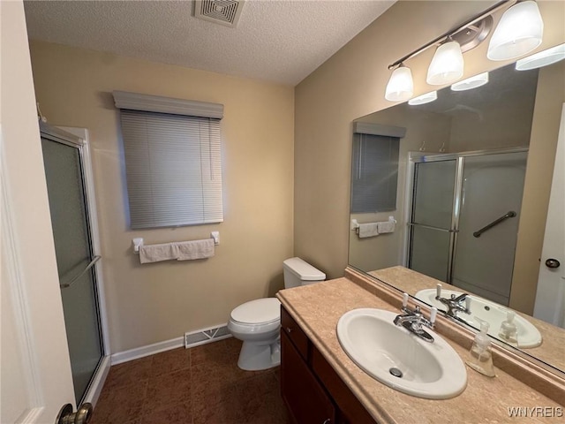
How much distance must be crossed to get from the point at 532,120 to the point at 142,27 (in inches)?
76.7

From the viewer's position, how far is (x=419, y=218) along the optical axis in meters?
1.20

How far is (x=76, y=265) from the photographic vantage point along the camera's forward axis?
143cm

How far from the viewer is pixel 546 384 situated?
694 millimetres

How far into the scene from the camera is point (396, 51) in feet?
3.91

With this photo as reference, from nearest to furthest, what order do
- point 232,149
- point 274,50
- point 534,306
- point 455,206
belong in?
point 534,306 → point 455,206 → point 274,50 → point 232,149

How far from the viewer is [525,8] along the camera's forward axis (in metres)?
0.71

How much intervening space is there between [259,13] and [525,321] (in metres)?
1.83

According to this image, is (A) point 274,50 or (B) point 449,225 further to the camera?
(A) point 274,50

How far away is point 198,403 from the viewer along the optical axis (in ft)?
4.98

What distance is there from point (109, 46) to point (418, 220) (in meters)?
2.22

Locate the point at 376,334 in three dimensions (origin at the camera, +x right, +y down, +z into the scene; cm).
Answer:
(44, 57, 106)

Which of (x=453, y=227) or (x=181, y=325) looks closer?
(x=453, y=227)

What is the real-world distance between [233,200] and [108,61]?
4.30ft

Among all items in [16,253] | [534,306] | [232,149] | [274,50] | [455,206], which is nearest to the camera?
[16,253]

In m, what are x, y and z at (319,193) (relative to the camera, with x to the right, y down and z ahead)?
(0.30, -0.15, 1.89)

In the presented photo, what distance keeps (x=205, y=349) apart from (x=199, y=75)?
2.32 meters

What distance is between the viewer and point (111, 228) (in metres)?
1.73

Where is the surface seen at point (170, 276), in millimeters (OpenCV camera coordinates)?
(-942, 540, 1929)

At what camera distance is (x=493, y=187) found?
88 centimetres

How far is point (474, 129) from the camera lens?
3.06 feet

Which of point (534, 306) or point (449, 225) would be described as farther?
point (449, 225)

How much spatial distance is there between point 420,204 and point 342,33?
1.14m
